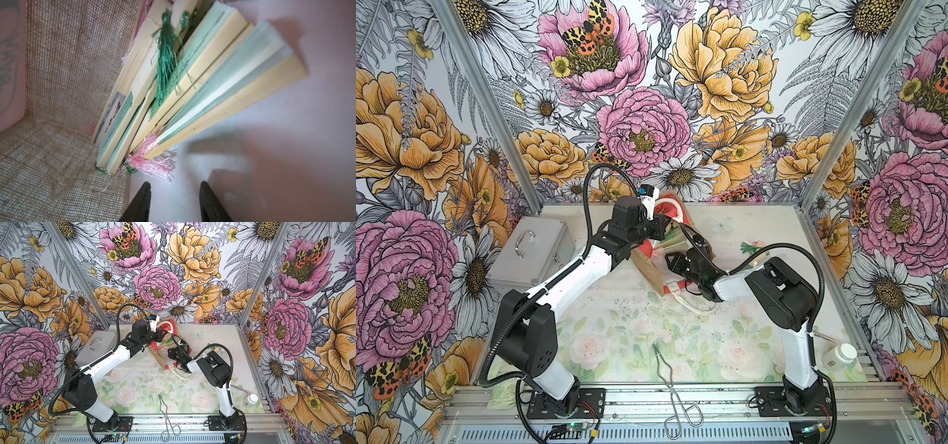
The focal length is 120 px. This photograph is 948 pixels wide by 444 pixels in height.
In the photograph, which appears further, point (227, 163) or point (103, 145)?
point (103, 145)

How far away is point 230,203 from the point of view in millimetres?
96

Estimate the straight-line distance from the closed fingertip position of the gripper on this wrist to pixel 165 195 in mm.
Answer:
60

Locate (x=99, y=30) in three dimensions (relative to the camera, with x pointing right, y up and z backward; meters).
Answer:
(-0.088, 0.093, -0.145)

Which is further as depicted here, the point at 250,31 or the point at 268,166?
the point at 268,166

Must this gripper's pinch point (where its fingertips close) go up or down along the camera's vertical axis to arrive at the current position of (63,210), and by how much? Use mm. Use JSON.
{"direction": "down", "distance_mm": 47}

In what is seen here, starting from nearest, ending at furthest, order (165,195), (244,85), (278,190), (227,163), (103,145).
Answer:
(244,85)
(278,190)
(227,163)
(165,195)
(103,145)

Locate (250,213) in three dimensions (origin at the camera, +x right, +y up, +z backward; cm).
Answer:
(5.3, -6.4, -8.6)

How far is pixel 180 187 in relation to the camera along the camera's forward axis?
0.132 metres

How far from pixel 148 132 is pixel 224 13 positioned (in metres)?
0.105

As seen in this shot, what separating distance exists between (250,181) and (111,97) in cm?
17.1

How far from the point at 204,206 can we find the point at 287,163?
6.0 cm

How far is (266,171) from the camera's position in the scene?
87mm

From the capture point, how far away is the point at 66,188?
0.150 meters

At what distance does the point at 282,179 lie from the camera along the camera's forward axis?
3.17 inches

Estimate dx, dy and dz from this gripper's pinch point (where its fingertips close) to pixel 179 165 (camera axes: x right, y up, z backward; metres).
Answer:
(0.005, -0.002, -0.046)

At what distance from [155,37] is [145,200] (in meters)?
0.114

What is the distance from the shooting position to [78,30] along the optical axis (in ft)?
0.465

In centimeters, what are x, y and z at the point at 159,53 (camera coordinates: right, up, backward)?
(-1.2, 4.6, -9.9)

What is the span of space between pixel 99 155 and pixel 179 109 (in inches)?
5.93

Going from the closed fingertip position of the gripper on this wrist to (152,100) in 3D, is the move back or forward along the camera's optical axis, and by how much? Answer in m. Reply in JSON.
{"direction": "forward", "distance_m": 0.026}

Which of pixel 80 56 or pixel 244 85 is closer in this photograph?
pixel 244 85

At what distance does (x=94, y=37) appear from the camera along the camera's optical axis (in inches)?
5.87

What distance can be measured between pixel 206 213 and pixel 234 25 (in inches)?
3.97

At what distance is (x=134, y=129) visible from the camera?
0.137 meters

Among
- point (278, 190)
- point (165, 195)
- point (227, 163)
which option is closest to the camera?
point (278, 190)

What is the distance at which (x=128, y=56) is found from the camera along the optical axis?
0.423 ft
